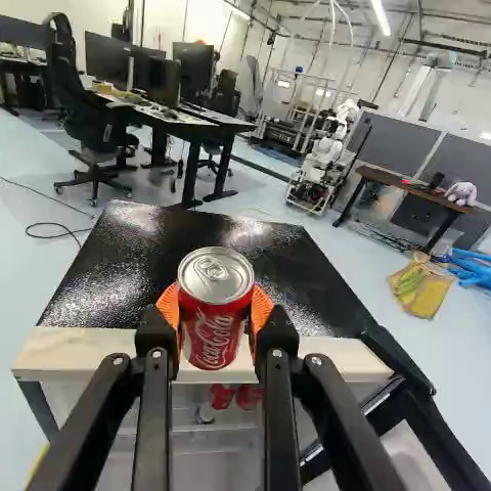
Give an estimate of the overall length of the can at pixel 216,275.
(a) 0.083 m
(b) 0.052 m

(a)

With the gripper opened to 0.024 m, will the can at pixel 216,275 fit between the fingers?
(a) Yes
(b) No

(b)

